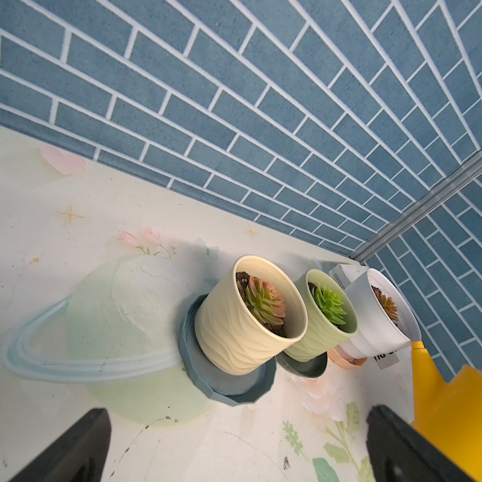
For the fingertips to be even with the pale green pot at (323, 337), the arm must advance 21 centimetres.
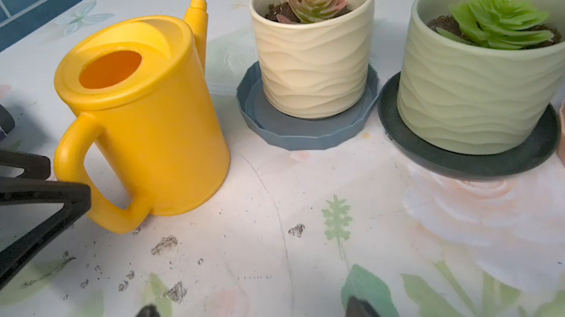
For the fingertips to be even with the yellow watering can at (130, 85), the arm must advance 12 centimetres.
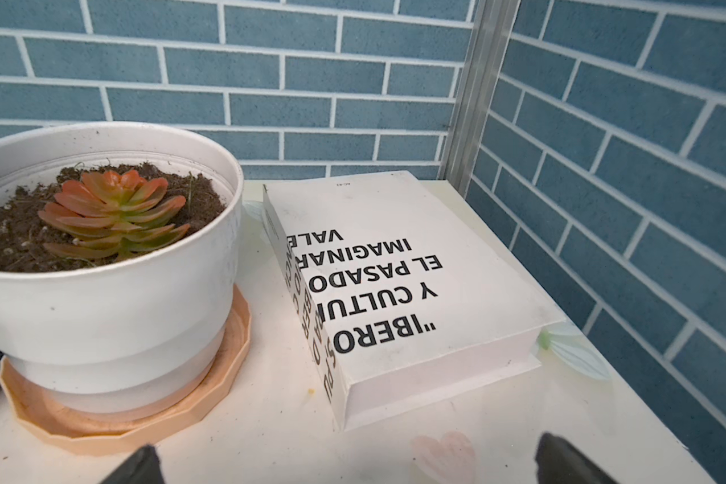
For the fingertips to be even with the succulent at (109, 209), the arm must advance 11 centimetres.
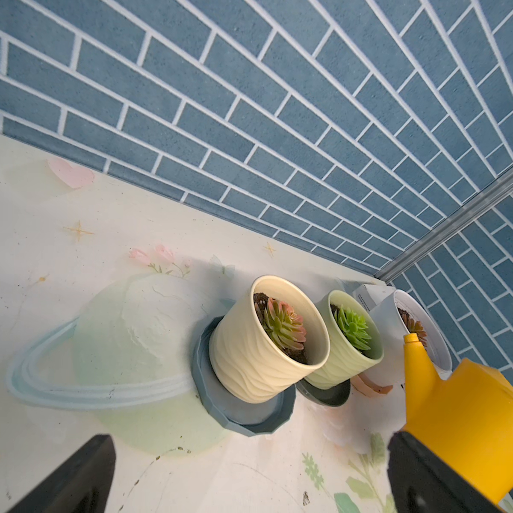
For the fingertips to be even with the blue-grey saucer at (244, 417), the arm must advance 15 centimetres.
